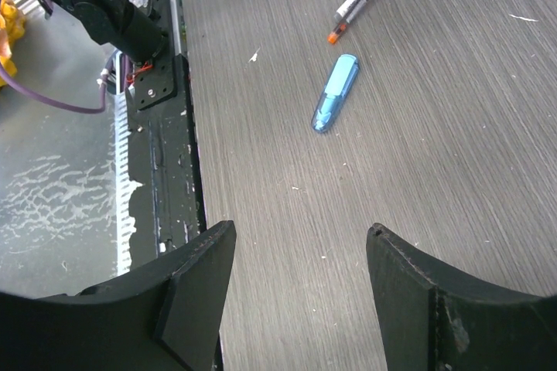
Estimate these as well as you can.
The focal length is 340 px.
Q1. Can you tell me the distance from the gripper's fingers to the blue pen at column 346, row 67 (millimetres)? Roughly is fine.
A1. The distance from the fingertips to the blue pen is 256mm.

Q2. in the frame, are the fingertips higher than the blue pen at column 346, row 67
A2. No.

